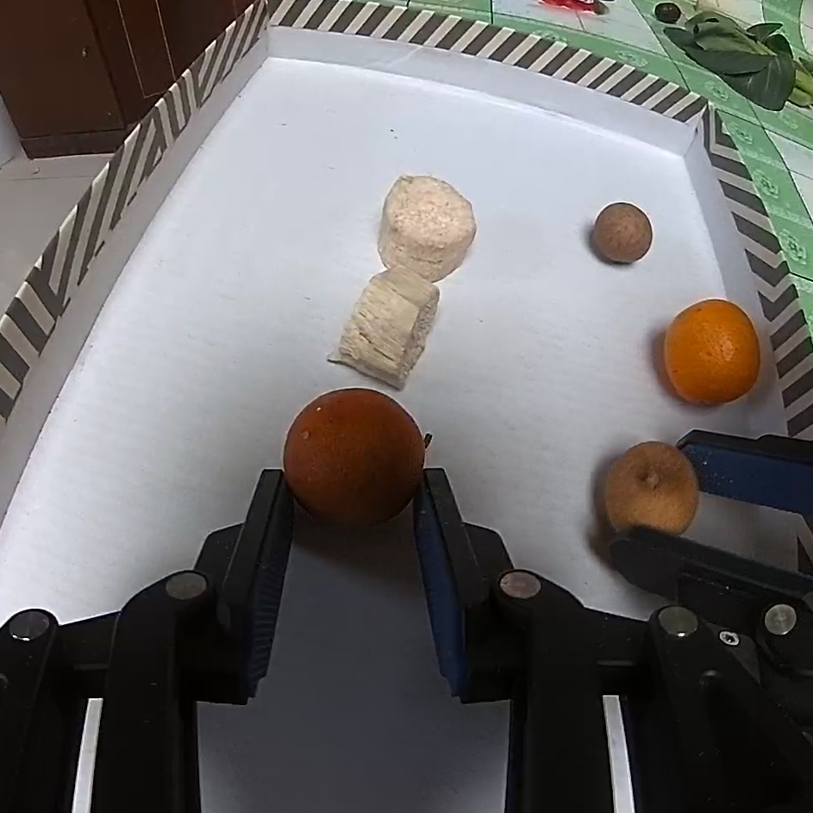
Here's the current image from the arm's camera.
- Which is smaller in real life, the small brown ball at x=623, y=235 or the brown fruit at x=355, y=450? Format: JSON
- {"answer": "small brown ball"}
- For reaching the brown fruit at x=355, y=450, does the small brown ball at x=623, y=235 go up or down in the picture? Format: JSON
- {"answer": "down"}
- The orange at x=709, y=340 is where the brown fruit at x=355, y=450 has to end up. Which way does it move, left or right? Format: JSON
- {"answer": "right"}
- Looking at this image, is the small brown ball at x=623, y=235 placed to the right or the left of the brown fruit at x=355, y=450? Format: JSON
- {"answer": "right"}
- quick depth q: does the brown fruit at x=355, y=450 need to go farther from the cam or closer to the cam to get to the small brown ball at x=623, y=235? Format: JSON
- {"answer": "farther"}
